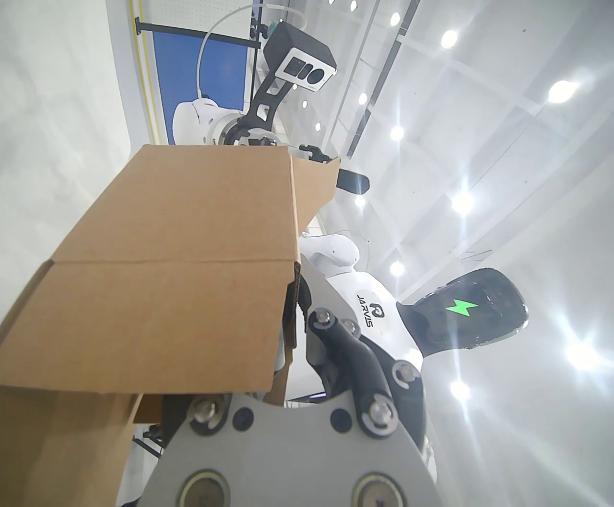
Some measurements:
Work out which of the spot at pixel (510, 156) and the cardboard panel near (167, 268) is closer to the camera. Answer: cardboard panel near (167, 268)
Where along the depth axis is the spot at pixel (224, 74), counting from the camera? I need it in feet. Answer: 7.9
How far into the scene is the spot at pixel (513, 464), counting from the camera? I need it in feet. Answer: 9.2
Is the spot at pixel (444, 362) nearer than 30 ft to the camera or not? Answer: yes
